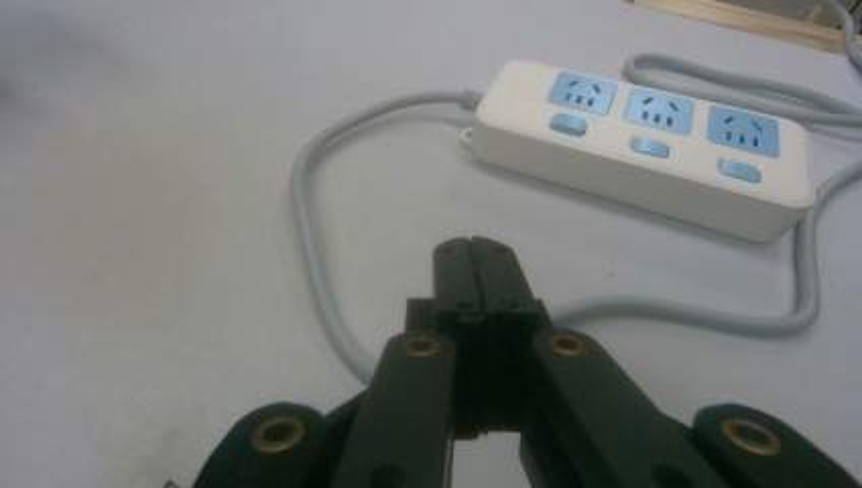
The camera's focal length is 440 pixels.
the white power strip longest dimension ... 163 millimeters.
measured distance the small blue switch at (566, 123) to the white power strip at (702, 161) ... 68 millimeters.
